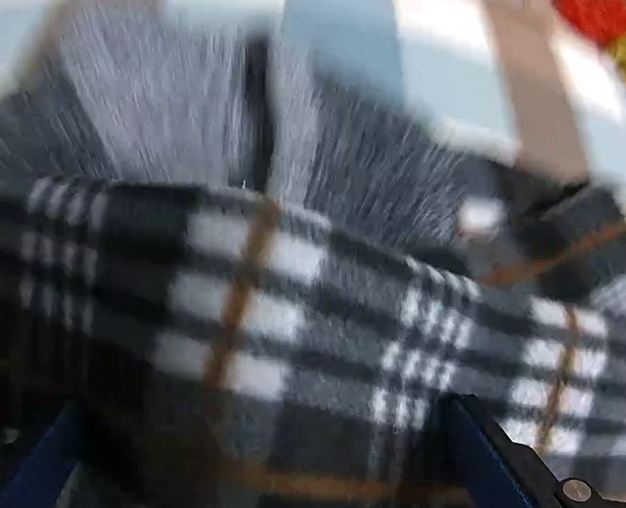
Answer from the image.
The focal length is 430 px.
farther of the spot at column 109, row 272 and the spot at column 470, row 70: spot at column 470, row 70
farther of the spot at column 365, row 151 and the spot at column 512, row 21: spot at column 512, row 21
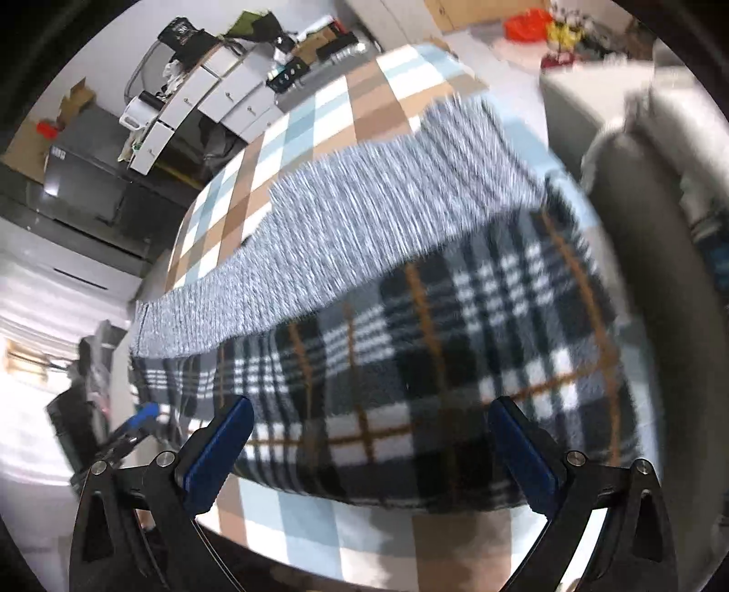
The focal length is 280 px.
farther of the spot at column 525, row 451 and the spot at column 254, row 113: spot at column 254, row 113
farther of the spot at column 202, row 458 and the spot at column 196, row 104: spot at column 196, row 104
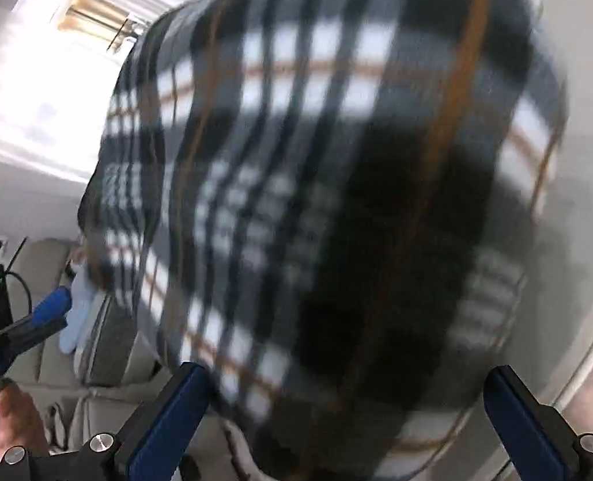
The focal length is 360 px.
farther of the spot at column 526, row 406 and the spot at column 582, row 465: spot at column 526, row 406
